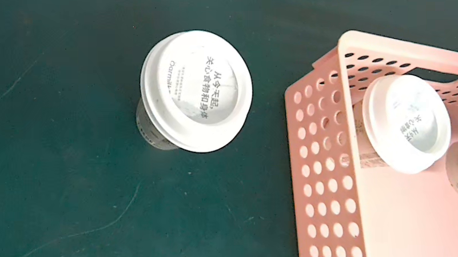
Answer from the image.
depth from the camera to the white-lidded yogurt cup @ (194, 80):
0.244 meters
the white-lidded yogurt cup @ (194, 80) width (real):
0.070 meters
